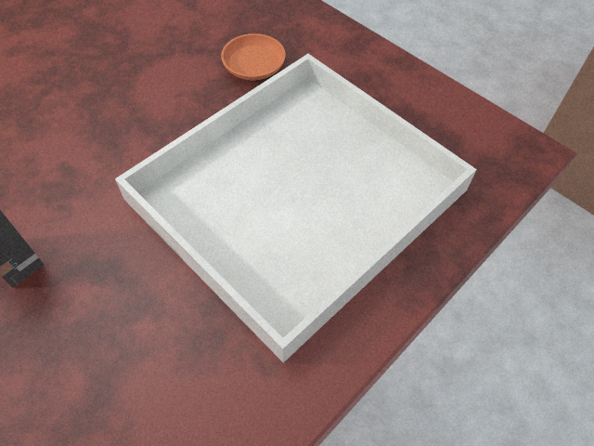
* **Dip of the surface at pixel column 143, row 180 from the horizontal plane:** 89°
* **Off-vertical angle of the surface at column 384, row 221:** 90°
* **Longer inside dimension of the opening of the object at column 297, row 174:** 7 inches
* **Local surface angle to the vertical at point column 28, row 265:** 0°
